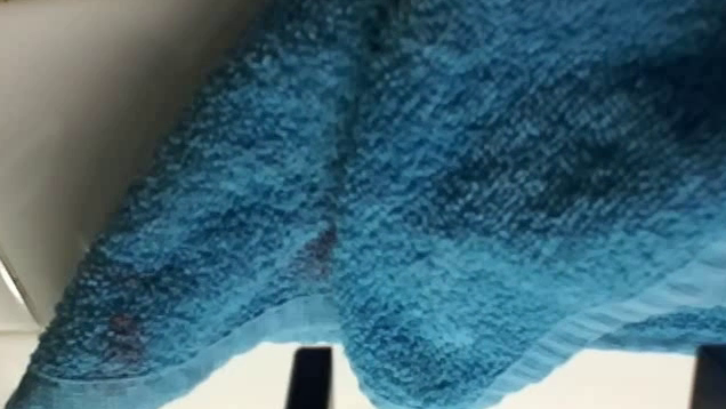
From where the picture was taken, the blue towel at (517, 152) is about eighteen centimetres away.
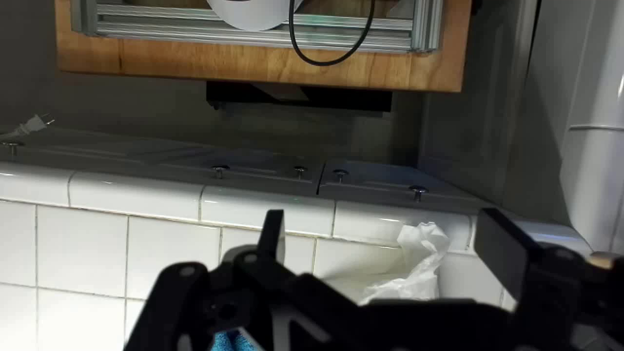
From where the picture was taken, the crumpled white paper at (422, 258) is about thirty-eight centimetres away.
